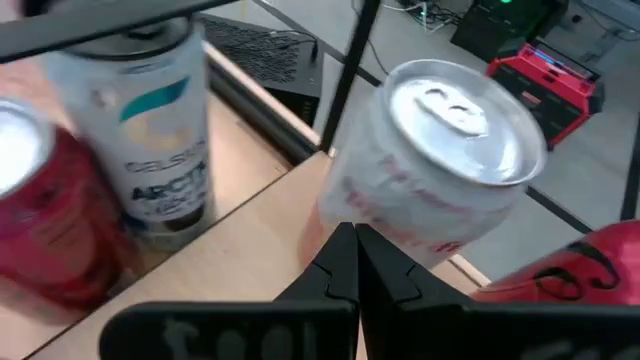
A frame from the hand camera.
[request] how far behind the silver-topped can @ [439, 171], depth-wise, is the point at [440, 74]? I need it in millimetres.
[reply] 22 mm.
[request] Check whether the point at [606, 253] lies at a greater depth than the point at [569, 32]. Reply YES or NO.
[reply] NO.
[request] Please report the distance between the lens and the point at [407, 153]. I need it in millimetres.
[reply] 108 mm.
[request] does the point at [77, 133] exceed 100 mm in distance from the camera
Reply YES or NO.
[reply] YES.
